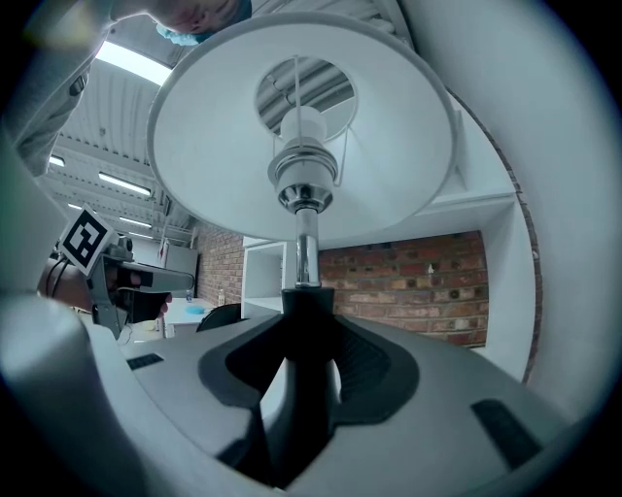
Please report the distance between the lens and the spot at pixel (427, 256). Measure in centimeters. Tell me briefly.
Approximately 49.8 cm.

Please give distance of the spot at pixel (374, 284) from the spot at pixel (427, 256). Measure in centimeters. Tell me briefly.
About 24.9 cm, straight-line.

What is the true 3D distance from the spot at pixel (393, 302) to the spot at pixel (294, 190) in centimeters? Tell me briefly.
Just about 62.6 cm.

In the actual world, the spot at pixel (202, 224) is how far from the spot at pixel (362, 258) in centimeters? Tell me briefly.
About 295.8 cm.

Which has the larger depth value, the spot at pixel (374, 284) or the spot at pixel (294, 190)? Tell me briefly.
The spot at pixel (374, 284), it's more distant.

What depth does the camera see the spot at pixel (202, 224) at in centimeters? Tell me briefly.
Maybe 242.5 cm.

